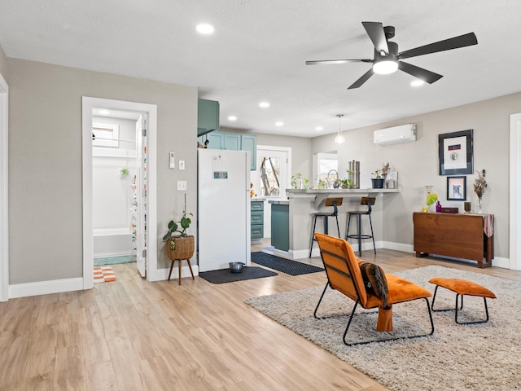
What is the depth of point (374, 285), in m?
2.48
